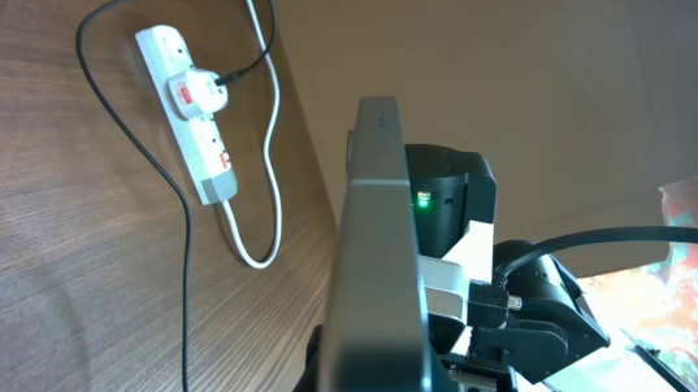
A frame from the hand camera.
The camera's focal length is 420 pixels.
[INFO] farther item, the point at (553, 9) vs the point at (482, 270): The point at (553, 9).
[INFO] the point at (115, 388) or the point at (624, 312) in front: The point at (115, 388).
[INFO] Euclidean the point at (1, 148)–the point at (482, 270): 0.34 meters.
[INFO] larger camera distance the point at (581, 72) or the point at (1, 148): The point at (581, 72).
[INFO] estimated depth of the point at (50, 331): 0.31 meters.
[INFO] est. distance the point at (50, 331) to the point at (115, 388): 0.07 meters.
